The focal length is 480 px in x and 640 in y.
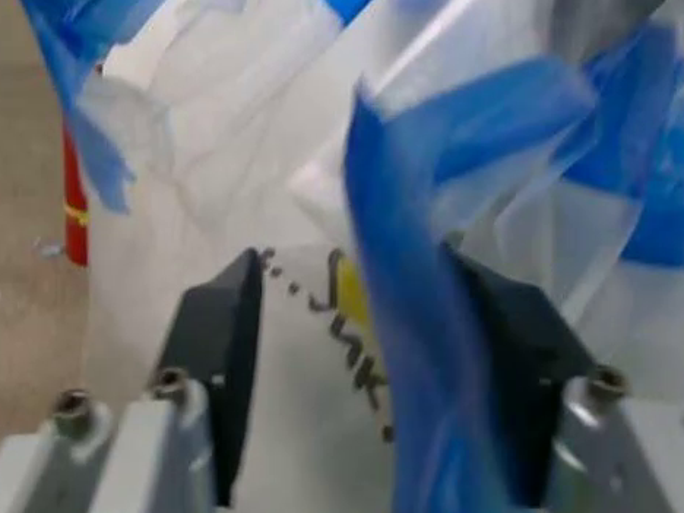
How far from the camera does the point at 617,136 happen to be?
21.7 centimetres

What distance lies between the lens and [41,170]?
47.31 inches

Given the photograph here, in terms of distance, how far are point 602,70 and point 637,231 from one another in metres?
0.056

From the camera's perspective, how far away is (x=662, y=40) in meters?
0.207

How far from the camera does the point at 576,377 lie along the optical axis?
88 millimetres

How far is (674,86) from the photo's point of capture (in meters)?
0.208

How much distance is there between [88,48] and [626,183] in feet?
0.746

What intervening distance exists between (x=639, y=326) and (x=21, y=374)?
81.3 centimetres

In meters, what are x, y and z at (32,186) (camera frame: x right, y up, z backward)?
(-0.783, 0.133, -1.134)

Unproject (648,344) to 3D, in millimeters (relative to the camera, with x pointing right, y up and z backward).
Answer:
(138, -30, -224)

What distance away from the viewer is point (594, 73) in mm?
215

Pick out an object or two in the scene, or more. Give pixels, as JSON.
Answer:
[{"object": "blue strip", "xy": [414, 364]}]

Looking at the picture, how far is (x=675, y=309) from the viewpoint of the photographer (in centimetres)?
21.7

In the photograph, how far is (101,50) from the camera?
6.87 inches
